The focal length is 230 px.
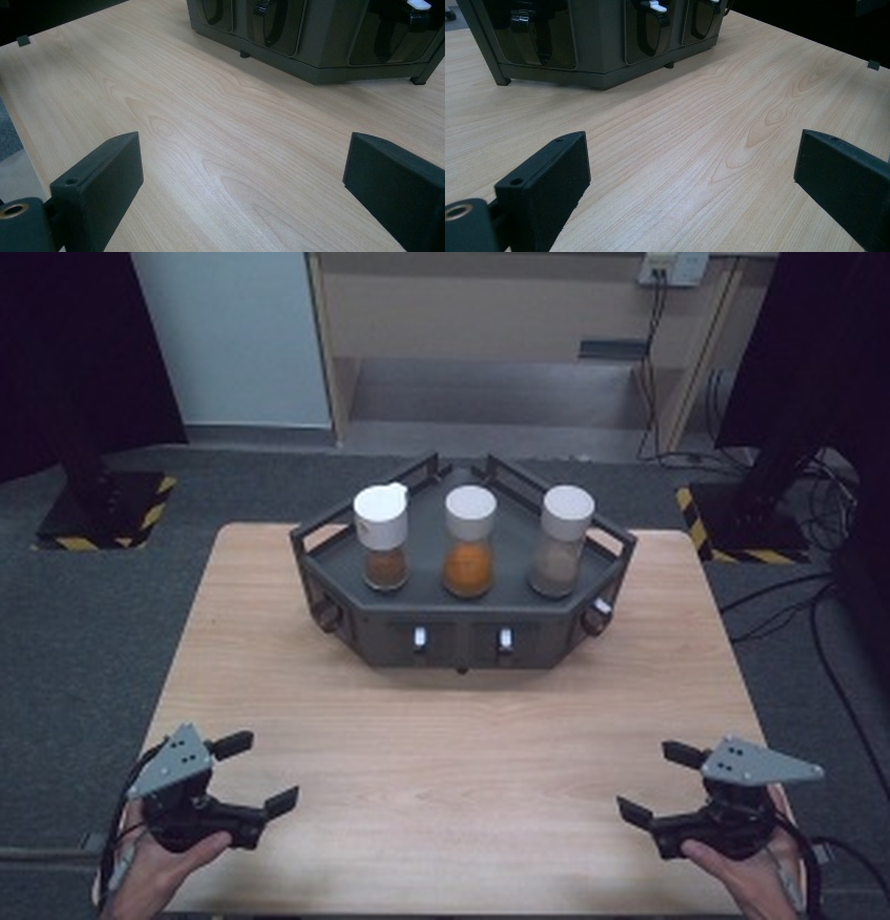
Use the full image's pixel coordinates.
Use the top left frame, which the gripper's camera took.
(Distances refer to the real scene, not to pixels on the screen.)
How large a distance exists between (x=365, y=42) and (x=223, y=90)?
0.547 feet

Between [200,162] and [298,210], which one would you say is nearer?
[298,210]

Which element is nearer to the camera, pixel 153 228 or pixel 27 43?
pixel 153 228

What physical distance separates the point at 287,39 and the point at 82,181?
26.9cm

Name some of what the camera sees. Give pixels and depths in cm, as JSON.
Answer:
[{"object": "rack", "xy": [320, 34], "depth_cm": 23.9}]

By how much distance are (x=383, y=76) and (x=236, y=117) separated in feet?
0.60

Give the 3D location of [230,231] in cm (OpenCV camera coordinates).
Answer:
(0.7, 8.3, 18.0)

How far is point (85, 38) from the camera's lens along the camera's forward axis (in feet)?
1.49

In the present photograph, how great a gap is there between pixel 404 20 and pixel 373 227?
186mm

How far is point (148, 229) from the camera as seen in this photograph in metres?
0.19

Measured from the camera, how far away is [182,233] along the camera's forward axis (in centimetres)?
18.1

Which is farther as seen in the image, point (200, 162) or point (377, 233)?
point (200, 162)

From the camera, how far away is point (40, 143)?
26.4 cm

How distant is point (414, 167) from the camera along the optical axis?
6.8 cm

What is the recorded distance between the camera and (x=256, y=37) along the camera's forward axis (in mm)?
279

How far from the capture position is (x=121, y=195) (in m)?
0.08

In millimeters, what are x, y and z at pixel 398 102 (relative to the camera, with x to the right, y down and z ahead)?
(204, -28, 262)

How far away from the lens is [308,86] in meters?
0.29
